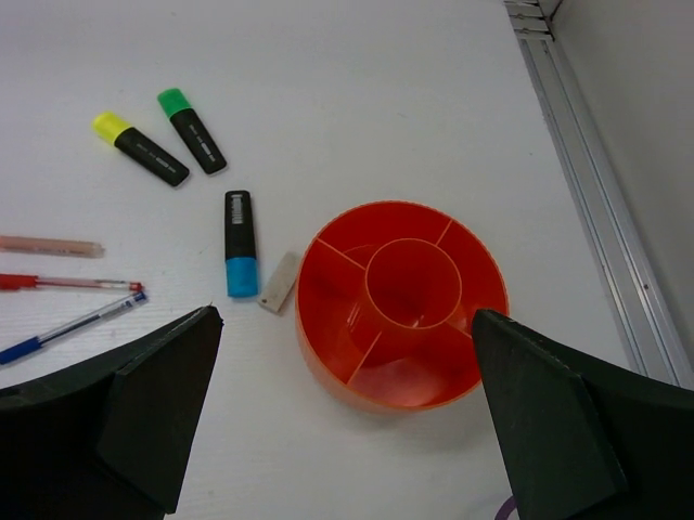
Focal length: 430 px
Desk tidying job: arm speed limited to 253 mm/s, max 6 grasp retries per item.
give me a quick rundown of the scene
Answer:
A white tabletop holds a round divided organizer, with three highlighters and a small pale block to its left. A few pens lie at the left edge, and a metal rail runs along the right side. Two dark gripper fingers reach in from the bottom corners.
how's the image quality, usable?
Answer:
Usable, a bit dim and slightly soft.
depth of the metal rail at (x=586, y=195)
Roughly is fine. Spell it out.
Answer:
forty-eight centimetres
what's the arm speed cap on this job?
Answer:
The arm speed is capped at 253 mm/s.
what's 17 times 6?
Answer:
17 times 6 is 102.
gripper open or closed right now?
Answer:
Open, fingers well apart.
